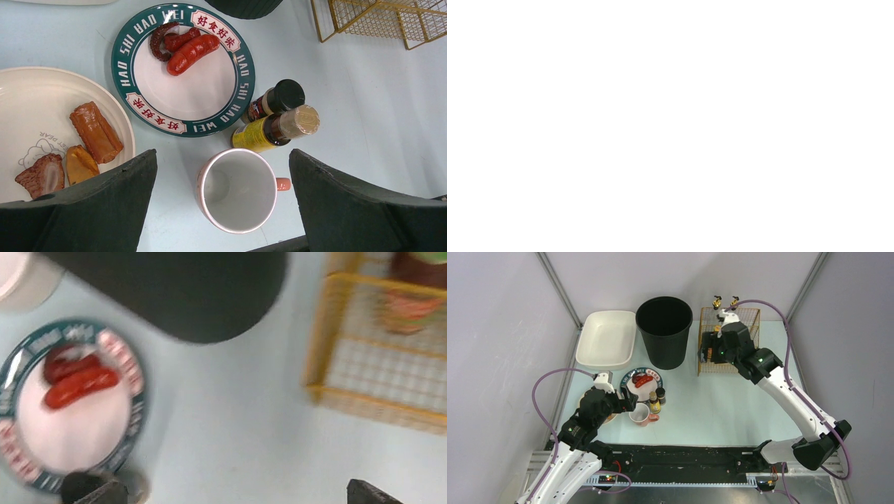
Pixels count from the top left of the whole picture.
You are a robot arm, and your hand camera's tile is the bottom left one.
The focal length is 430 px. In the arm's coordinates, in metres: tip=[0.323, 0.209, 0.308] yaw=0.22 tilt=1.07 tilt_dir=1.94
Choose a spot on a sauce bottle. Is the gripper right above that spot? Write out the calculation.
Sauce bottle: at (433, 255)
Where the gripper would land: (314, 502)
Error right in the image: about 0.093 m
Error up in the image: about 0.144 m
Image right, in the arm's axes = (cos(yaw), sin(yaw)) = (cos(0.22), sin(0.22)) = (0.976, 0.218)
Image up, in the arm's axes = (-sin(yaw), cos(yaw)) = (-0.218, 0.976)
Move = error right * image right + error up * image up = 0.093 * (0.976, 0.218) + 0.144 * (-0.218, 0.976) = (0.059, 0.161) m
New position = tip + move = (0.323, 0.209) + (0.059, 0.161) = (0.382, 0.370) m
Length of the move = sqrt(0.059^2 + 0.161^2) = 0.171 m
Lined up (within 0.02 m)? 0.171 >= 0.02, so no
